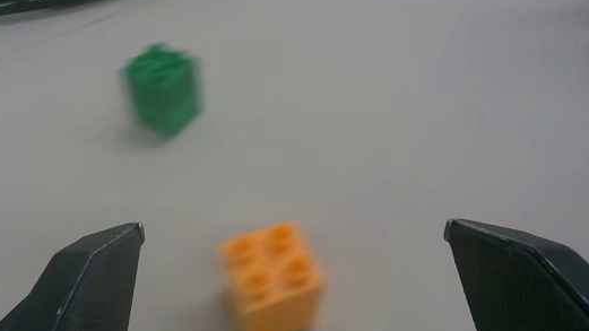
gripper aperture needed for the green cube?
About 3.6cm.
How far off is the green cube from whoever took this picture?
About 22.7cm.
